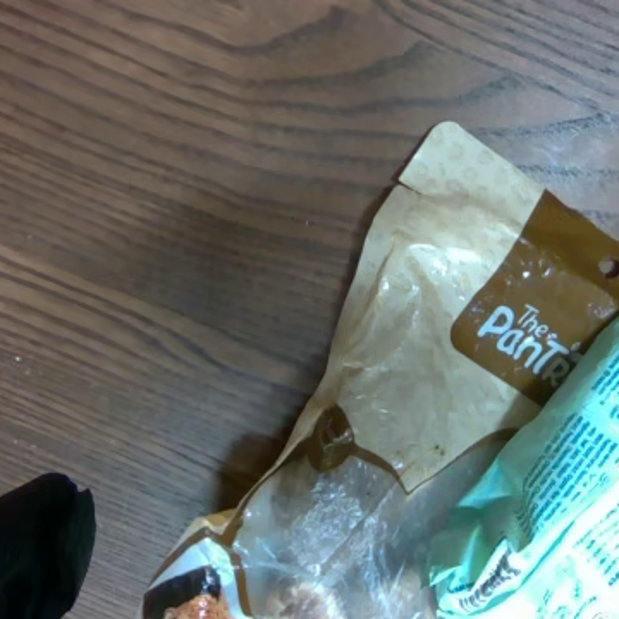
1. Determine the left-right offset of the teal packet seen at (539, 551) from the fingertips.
right 59mm
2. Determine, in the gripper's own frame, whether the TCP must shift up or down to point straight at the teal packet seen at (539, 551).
down
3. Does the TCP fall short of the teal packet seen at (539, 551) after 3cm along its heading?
yep
